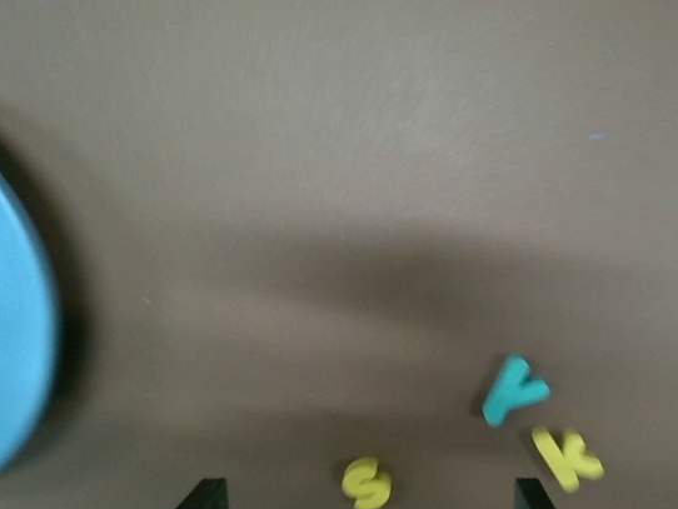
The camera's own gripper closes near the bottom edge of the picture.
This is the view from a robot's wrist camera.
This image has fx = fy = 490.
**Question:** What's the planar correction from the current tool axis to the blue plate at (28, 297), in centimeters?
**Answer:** Left 15.0 cm, up 6.2 cm.

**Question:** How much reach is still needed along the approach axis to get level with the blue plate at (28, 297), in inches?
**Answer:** 1.8 in.

